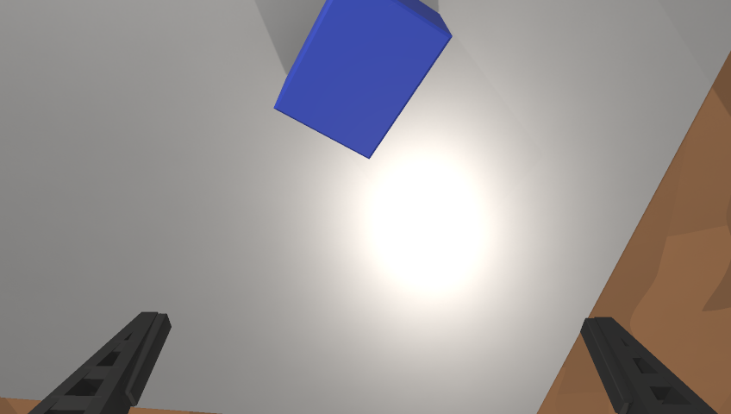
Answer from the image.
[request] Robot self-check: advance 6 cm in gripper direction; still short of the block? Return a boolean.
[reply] True
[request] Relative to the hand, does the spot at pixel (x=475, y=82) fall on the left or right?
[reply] Right
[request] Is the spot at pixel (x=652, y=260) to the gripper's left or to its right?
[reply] Right
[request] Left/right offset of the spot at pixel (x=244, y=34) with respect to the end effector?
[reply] 5 cm left
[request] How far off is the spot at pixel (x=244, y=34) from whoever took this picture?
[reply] 19 cm
